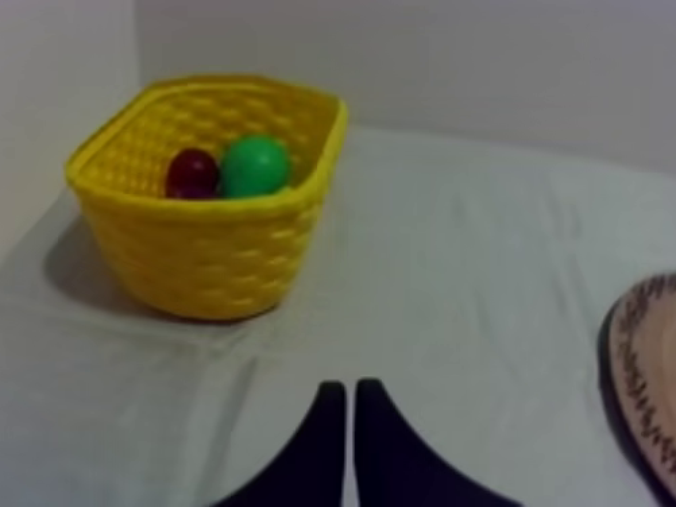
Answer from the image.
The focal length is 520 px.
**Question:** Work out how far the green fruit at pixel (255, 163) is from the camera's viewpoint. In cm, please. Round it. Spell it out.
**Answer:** forty-three centimetres

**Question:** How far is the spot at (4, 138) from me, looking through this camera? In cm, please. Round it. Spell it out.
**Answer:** forty-one centimetres

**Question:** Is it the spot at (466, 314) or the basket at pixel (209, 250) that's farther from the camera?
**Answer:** the spot at (466, 314)

